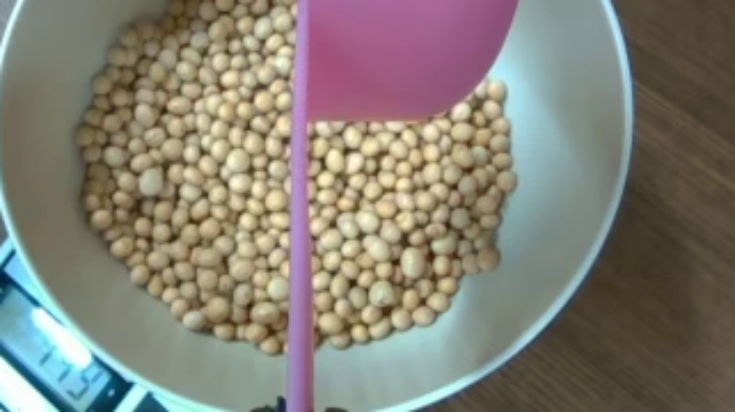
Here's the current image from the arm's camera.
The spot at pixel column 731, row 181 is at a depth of 0.29 meters.
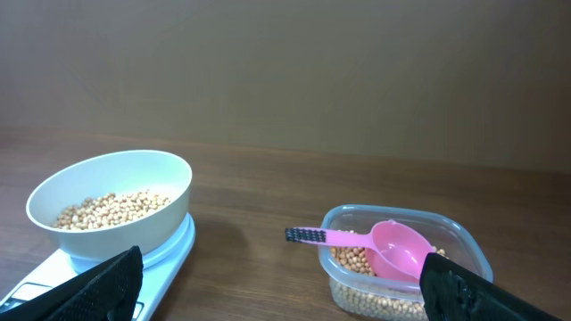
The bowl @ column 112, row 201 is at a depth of 0.38 meters.
